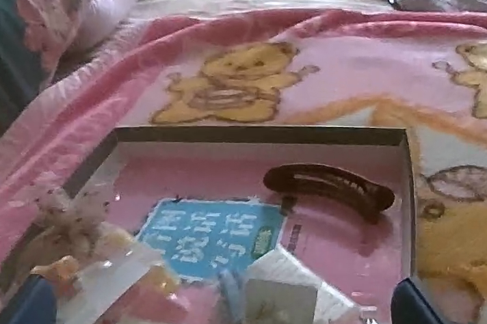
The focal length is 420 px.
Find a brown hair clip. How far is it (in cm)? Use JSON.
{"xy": [327, 187], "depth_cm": 33.4}
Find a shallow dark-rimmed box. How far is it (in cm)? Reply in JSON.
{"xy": [262, 135], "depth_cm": 39.3}
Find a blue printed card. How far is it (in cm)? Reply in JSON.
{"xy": [210, 239], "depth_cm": 33.4}
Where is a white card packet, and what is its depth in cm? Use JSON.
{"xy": [282, 318], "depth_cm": 21.9}
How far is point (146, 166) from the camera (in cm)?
43.7
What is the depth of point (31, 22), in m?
0.54
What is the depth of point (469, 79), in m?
0.45
